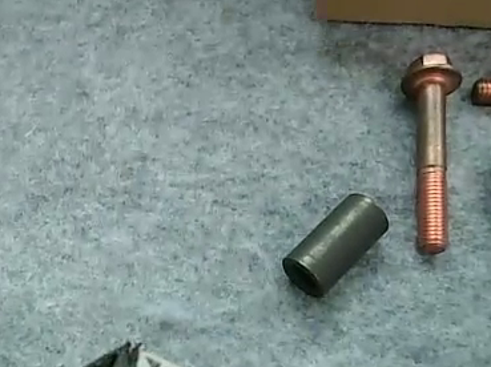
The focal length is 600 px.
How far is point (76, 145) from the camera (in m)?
0.235
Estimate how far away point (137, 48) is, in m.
0.251
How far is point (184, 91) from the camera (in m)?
0.241
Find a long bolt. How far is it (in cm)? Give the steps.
Location: (430, 153)
Opposite edges: (418, 251), (433, 53)
Apparent span = sqrt((433 - 418)^2 + (251 - 53)^2) = 199 px
True span: about 7.5 cm
Depth = focal length * true span / apparent span = 600 * 7.5 / 199 = 22.6 cm
